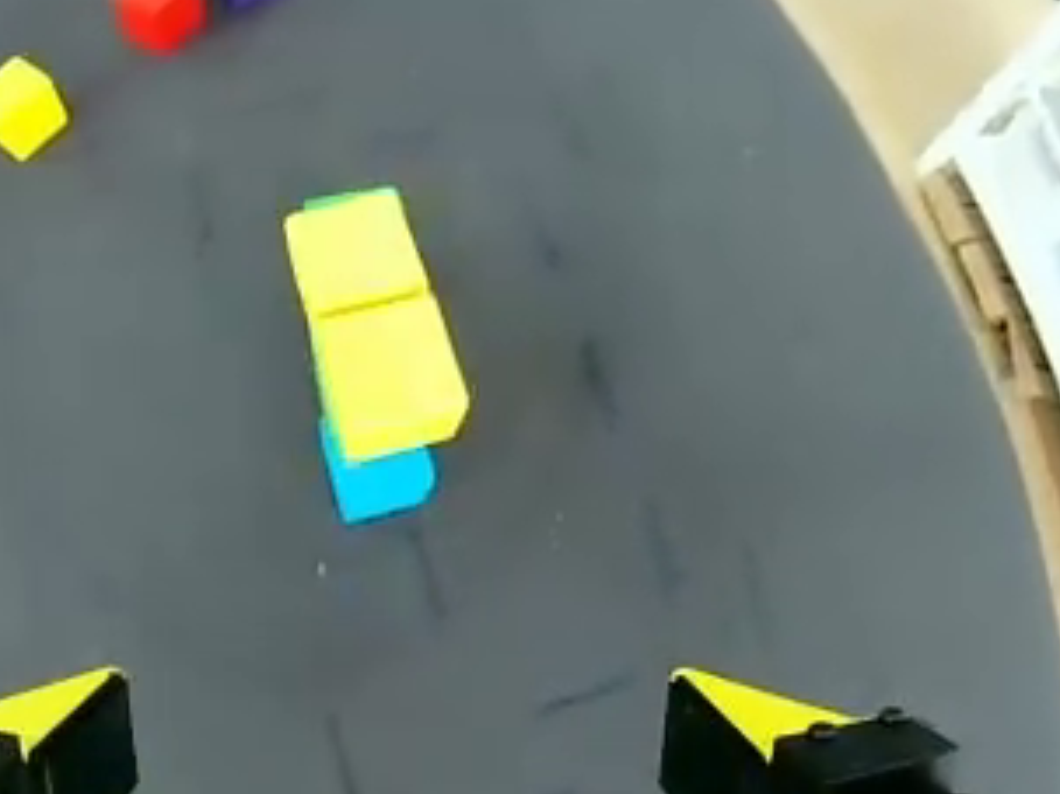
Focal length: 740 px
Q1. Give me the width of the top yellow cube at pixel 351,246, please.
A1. Somewhere near 3.0 cm.

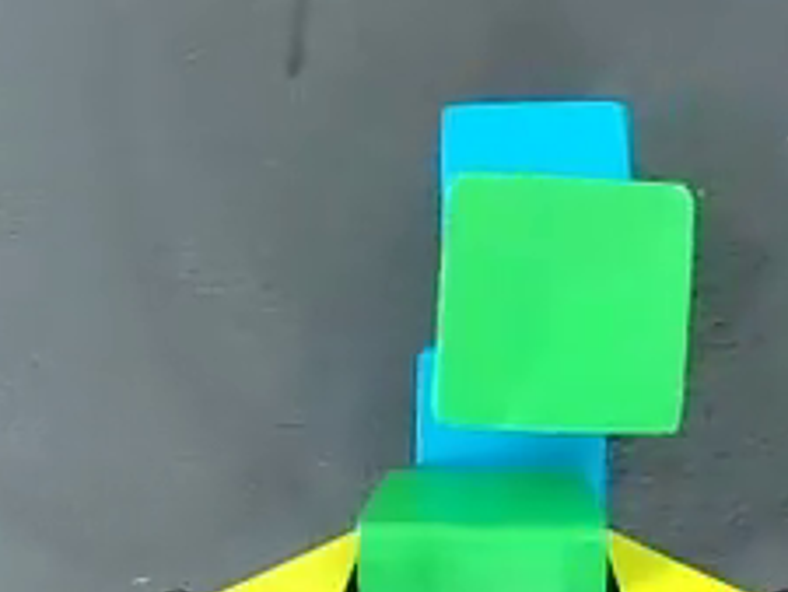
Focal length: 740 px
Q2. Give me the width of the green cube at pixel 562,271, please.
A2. Somewhere near 2.9 cm.

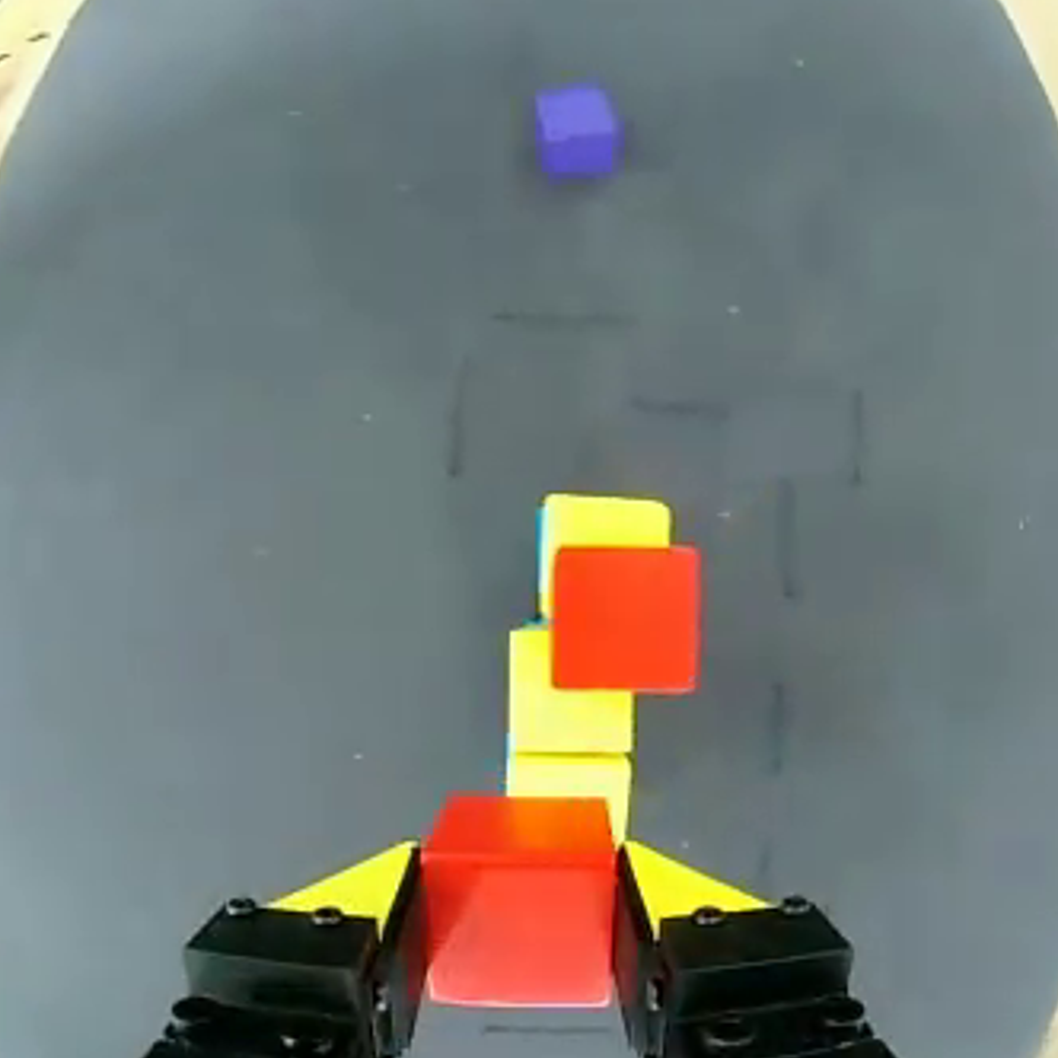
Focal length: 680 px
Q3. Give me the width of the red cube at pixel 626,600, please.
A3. Somewhere near 3.0 cm.

